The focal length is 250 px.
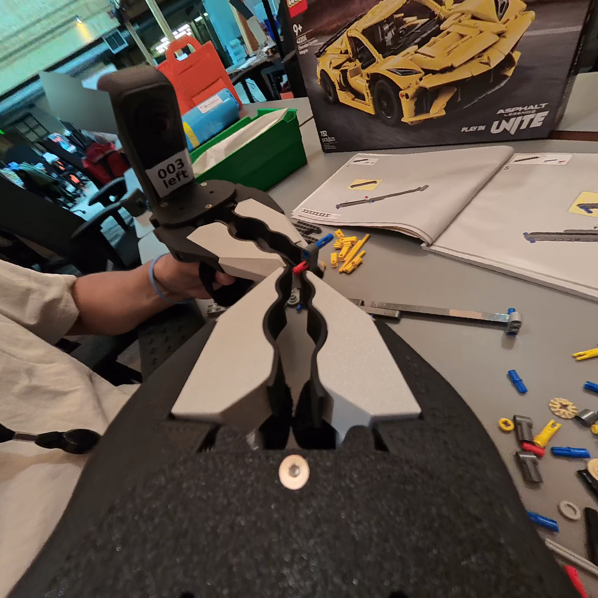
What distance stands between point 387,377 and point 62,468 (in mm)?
311

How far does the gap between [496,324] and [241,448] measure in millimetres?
240

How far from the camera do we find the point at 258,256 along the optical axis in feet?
0.532

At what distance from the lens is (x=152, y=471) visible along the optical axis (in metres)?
0.053

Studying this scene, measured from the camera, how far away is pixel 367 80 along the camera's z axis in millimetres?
406

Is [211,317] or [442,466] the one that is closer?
[442,466]

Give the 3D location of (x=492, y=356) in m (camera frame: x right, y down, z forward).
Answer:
(0.154, 0.046, 0.200)

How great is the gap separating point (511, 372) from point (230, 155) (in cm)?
52.1

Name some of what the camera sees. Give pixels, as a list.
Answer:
- red pin (299, 267)

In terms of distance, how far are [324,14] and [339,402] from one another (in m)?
0.557

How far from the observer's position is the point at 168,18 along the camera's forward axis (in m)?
4.994

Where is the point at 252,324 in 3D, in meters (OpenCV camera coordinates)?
(-0.018, 0.009, 0.094)

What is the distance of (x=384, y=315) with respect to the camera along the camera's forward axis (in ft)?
0.828

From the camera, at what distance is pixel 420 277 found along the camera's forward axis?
0.271m

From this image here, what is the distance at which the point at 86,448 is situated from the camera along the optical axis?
0.233m

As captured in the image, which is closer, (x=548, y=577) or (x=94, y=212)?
(x=548, y=577)

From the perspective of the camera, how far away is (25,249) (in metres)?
2.403

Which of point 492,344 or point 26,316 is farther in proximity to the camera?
point 26,316
